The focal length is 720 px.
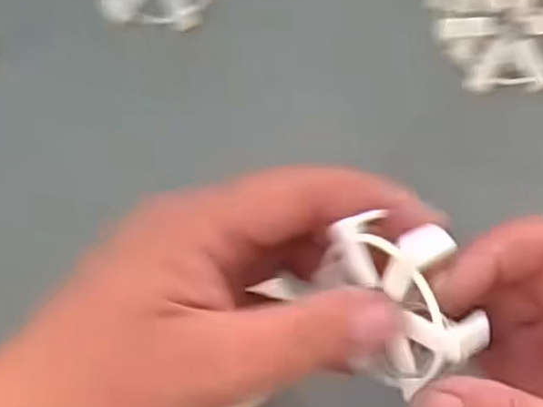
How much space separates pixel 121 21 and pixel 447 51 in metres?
0.142

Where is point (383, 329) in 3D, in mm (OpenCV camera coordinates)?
(34, 39, 216)

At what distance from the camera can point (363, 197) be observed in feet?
0.743

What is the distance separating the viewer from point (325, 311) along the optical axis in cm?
21.1

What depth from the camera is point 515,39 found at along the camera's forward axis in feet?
1.027

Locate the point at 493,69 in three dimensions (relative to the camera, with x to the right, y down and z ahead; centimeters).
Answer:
(9.9, -6.0, 31.4)

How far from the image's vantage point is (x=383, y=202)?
0.741 ft

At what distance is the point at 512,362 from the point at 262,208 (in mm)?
121

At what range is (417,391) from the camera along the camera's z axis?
0.212m

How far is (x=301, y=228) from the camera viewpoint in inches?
8.87

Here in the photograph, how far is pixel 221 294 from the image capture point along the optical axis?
21.6cm

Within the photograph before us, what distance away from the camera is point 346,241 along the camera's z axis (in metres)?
0.222

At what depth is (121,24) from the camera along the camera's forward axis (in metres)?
0.324

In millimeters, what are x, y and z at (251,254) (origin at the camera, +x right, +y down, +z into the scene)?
(-6, 16, 222)
